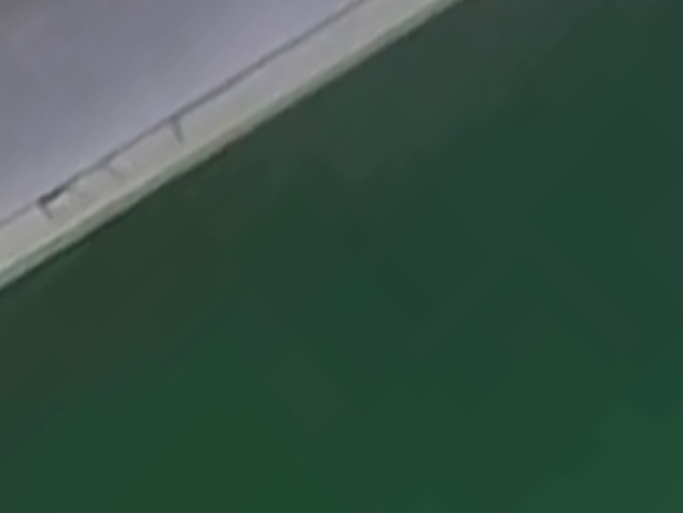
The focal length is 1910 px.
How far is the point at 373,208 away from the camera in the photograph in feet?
3.151

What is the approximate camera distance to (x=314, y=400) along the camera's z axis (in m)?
0.985

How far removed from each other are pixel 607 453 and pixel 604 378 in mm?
36

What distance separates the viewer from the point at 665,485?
94.2cm

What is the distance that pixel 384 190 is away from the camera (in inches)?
37.74

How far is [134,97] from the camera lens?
966 millimetres

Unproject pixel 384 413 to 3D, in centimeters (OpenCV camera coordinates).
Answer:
(2.1, 7.9, 97.8)

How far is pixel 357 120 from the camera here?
0.957 meters

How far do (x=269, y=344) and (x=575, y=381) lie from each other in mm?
155

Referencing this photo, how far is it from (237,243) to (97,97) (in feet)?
0.340

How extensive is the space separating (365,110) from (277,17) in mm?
71

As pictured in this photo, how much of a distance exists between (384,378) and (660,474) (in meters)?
0.142

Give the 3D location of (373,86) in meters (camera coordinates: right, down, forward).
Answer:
(0.016, -0.086, 0.966)

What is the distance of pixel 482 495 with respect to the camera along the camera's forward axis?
97.8cm

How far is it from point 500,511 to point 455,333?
93 mm

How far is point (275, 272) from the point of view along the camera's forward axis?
97.6 cm

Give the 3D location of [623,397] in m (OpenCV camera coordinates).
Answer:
(0.136, 0.068, 0.947)

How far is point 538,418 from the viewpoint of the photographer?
0.959m
